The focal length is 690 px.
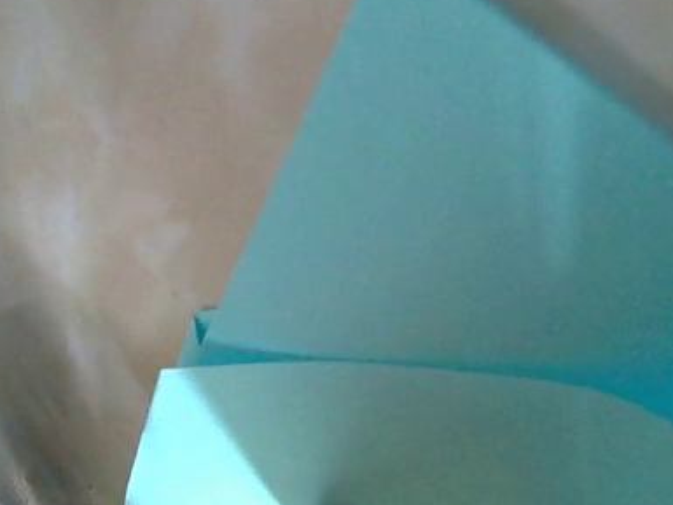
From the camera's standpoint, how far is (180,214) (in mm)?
99

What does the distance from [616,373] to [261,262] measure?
46mm

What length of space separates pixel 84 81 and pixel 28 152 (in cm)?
2.6

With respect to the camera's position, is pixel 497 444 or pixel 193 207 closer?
pixel 497 444

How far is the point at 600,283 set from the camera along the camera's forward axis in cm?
6.0

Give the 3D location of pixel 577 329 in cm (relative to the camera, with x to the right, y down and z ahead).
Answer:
(2.2, 0.7, 6.2)

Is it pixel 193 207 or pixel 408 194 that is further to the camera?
pixel 193 207

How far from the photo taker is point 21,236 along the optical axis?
136 millimetres

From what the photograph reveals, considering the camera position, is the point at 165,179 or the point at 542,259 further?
the point at 165,179

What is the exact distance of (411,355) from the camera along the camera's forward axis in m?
0.076

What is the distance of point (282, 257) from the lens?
8.6 cm

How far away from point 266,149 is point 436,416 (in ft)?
0.123

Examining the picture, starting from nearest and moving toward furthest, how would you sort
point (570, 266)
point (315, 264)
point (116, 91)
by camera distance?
point (570, 266) < point (315, 264) < point (116, 91)

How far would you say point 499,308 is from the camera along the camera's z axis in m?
0.067

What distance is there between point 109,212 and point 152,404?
3.2cm

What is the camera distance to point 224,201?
3.62 inches

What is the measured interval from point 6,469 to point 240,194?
12.9cm

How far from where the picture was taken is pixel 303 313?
0.086 meters

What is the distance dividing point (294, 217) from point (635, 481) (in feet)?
0.152

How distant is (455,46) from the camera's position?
65 millimetres

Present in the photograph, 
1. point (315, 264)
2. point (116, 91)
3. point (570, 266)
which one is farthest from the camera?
point (116, 91)

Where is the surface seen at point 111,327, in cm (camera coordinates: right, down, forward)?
(-4.0, 1.3, 12.0)

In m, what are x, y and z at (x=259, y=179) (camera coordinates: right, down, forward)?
(-0.010, -0.009, 0.086)
